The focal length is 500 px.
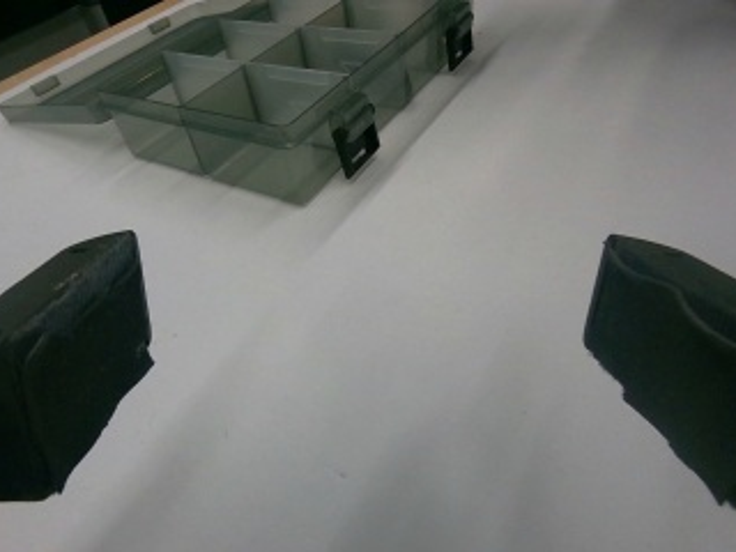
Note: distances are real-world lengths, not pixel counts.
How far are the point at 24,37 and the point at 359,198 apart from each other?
1.739m

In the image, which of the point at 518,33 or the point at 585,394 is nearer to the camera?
the point at 585,394

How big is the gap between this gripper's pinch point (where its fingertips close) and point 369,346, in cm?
6.7

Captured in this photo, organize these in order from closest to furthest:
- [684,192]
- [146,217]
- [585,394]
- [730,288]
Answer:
[730,288], [585,394], [684,192], [146,217]

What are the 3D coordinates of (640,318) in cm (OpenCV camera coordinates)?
(4.3, 0.7, 8.1)

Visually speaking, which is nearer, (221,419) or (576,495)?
(576,495)

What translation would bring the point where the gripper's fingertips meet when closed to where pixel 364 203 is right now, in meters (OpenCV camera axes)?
(0.001, -0.028, 0.117)

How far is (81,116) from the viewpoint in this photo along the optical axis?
28.1 cm

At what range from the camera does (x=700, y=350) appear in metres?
0.071

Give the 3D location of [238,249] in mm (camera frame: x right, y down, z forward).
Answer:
(-56, -11, 212)

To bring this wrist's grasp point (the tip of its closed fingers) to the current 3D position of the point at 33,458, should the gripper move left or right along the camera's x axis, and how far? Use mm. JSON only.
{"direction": "left", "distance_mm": 43}

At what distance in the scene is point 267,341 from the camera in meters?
0.174

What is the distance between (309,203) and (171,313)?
80 millimetres

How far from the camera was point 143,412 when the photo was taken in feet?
0.516

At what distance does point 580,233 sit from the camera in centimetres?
19.7

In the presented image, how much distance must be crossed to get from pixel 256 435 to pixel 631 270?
11.1 cm

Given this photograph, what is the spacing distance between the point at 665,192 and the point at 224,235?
0.185m

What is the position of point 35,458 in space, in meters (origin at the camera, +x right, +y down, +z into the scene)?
(-0.046, 0.025, 0.066)

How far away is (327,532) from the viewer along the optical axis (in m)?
0.127

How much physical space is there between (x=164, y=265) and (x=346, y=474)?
124 millimetres

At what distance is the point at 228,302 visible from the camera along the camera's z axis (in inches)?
7.46

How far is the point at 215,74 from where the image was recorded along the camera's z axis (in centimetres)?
26.2

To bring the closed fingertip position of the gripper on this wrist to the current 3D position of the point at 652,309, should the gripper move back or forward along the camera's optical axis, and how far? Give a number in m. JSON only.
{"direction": "back", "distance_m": 0.029}

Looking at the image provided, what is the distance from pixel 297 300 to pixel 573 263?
102 mm

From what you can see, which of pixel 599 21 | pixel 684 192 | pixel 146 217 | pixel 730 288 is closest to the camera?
pixel 730 288

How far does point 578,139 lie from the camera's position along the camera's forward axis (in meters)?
0.243

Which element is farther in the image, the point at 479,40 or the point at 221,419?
the point at 479,40
